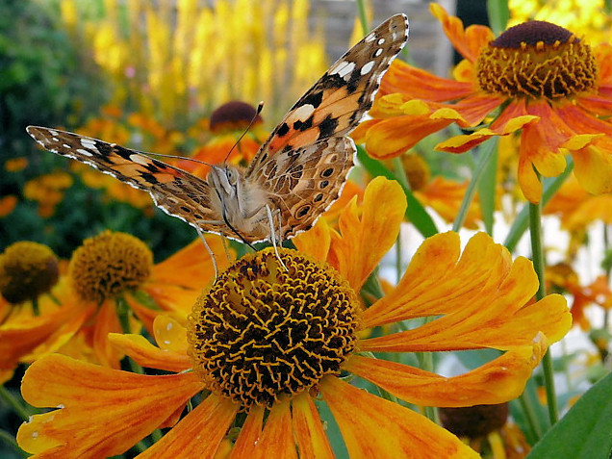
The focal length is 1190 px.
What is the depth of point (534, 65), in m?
0.178
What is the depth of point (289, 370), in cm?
14.3
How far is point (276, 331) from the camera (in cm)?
14.5
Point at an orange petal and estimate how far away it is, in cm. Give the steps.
Location: (453, 388)
Opposite edges: (344, 369), (530, 374)
Span in the image = √((530 − 344)² + (374 − 369)²) = 186 px
Physical span ≈ 2.1 cm
Distance = focal length × physical span ÷ span in the image = 1190 × 2.1 ÷ 186 = 13.4 cm
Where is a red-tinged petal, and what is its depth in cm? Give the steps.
Location: (480, 327)
Opposite edges: (359, 346), (569, 314)
Span in the image = √((569 − 359)² + (346 − 314)²) = 212 px
Physical span ≈ 2.5 cm
Distance = focal length × physical span ÷ span in the image = 1190 × 2.5 ÷ 212 = 14.0 cm
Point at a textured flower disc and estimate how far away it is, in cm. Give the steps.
Location: (271, 326)
Opposite edges: (196, 367), (350, 288)
Span in the image = √((350 − 196)² + (367 − 288)²) = 173 px
Physical span ≈ 2.1 cm
Distance = focal length × physical span ÷ span in the image = 1190 × 2.1 ÷ 173 = 14.4 cm
